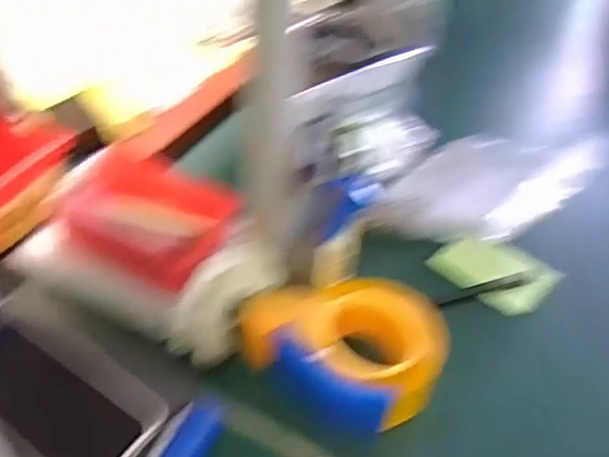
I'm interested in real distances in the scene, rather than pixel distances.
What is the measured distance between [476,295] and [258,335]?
0.213m

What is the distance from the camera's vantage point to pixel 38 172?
0.619m

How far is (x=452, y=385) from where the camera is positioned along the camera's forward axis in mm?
545

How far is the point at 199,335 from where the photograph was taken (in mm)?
522

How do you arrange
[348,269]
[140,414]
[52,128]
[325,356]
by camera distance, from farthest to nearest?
[52,128] > [348,269] > [325,356] > [140,414]

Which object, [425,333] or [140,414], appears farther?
[425,333]

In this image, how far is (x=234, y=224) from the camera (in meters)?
0.612

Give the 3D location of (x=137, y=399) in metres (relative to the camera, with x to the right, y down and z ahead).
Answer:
(-0.107, 0.110, 0.419)

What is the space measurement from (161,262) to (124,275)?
3.4 centimetres

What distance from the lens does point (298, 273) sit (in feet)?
1.786

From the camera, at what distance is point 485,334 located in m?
0.561

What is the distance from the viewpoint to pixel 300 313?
52.5cm

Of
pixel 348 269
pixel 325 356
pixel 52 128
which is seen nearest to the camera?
pixel 325 356

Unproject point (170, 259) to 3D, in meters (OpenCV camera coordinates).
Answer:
(-0.115, 0.027, 0.558)

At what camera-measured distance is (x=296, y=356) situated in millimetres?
506

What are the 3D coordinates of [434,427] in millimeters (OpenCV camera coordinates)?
(109, 167, 545)

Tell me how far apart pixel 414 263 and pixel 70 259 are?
316 mm

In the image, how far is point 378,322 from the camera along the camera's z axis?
51.3cm

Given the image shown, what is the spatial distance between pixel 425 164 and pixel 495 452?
311 mm

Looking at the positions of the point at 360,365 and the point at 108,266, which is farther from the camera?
the point at 108,266

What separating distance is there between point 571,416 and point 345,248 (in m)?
0.216

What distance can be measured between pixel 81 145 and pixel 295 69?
267 millimetres
